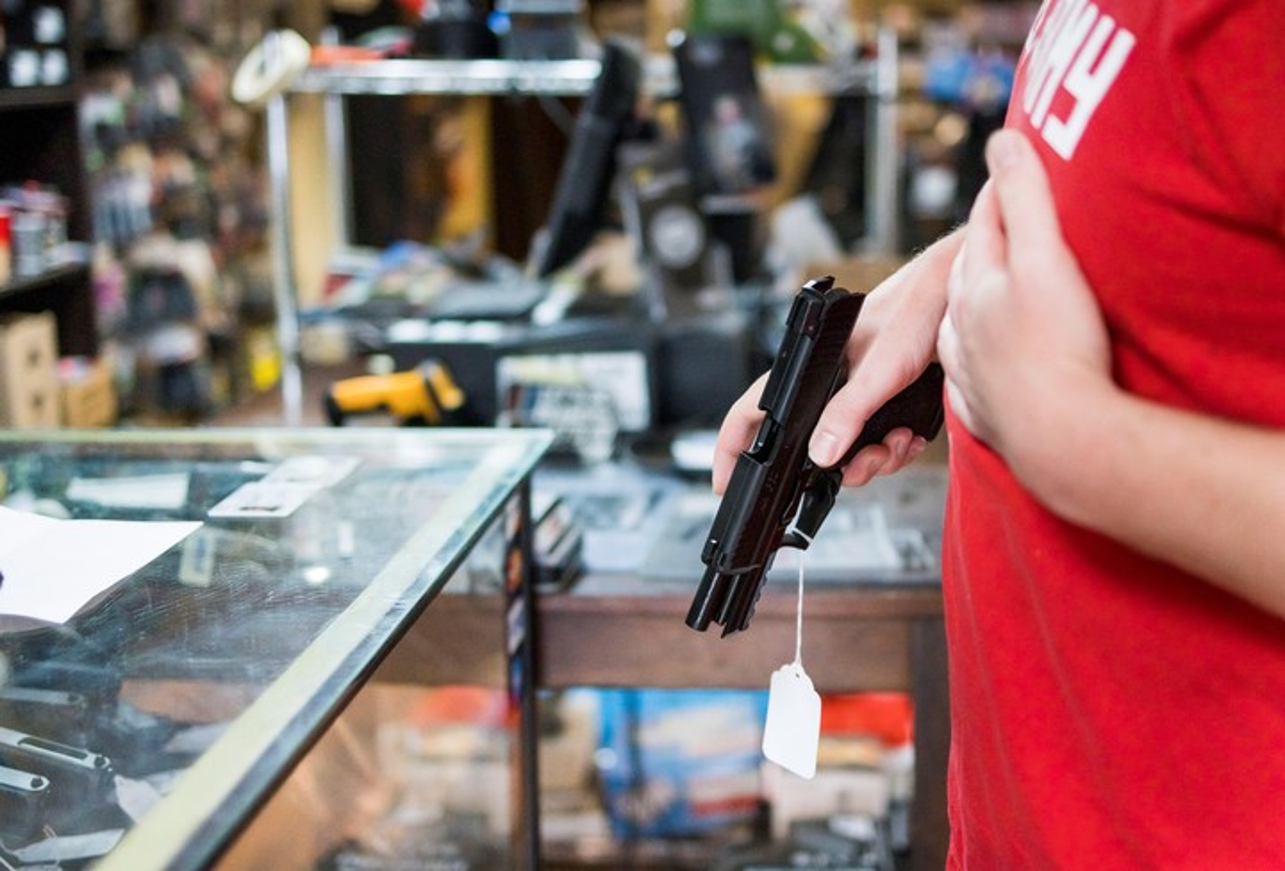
<question>what depth is the black semi-automatic pistol at
Answer in centimetres.</question>
<answer>About 118.0 cm from the camera.</answer>
<question>How long is the black semi-automatic pistol, as best you can tell? Answer in centimetres.</question>
<answer>That's around 21.2 cm.</answer>
<question>Tell me if the pistol grip would slide into a 8 cm opening without touching the sides.</question>
<answer>yes</answer>
<question>Now find how far the pistol grip at pixel 905,413 is from the black semi-automatic pistol at pixel 784,459. Answer in centimetres.</question>
<answer>It's about 8.4 cm.</answer>
